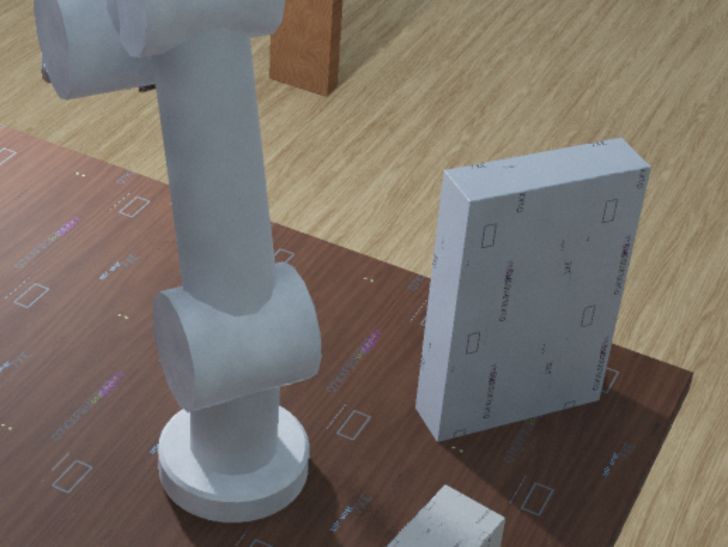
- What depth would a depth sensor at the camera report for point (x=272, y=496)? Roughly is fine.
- 132 centimeters
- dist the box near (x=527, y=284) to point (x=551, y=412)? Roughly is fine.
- 19 centimeters
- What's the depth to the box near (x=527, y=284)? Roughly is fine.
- 134 centimeters
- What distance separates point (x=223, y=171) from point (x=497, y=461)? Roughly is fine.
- 43 centimeters
